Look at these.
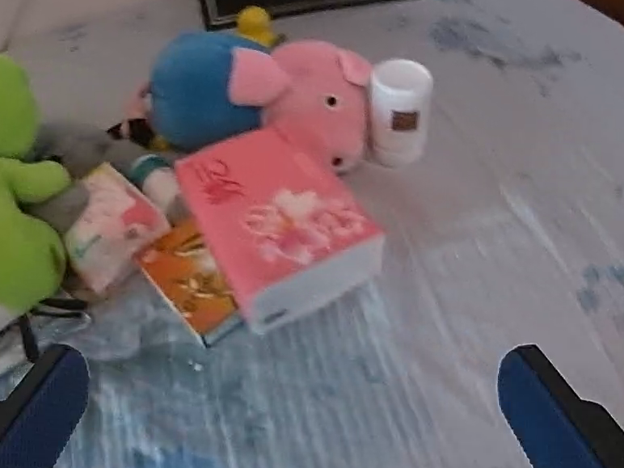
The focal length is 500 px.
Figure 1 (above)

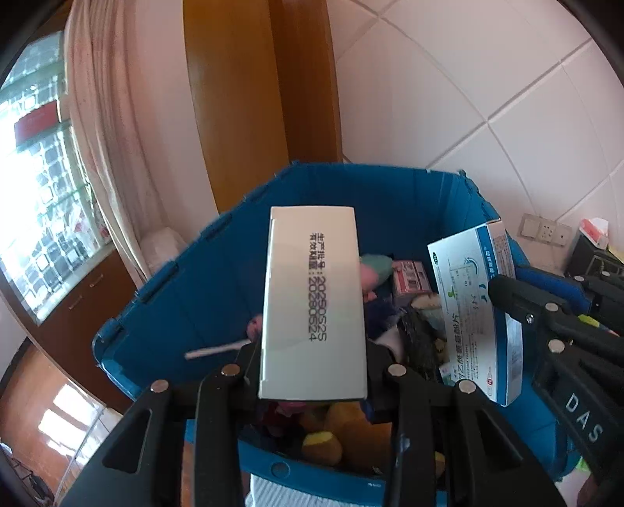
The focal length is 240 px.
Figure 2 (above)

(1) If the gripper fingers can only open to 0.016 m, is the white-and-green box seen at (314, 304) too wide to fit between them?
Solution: Yes.
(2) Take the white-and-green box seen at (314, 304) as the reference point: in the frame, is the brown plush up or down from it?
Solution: Down.
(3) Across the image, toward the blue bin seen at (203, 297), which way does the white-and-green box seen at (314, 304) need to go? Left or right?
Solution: Left.
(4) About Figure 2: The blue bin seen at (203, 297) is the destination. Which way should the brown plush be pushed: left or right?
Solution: Left.
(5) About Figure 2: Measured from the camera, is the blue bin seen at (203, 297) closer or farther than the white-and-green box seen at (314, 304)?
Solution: Farther.
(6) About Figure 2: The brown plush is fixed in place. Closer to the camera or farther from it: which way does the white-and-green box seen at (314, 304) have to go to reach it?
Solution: Farther.
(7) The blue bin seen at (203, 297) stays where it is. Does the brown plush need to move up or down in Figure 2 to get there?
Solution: Up.
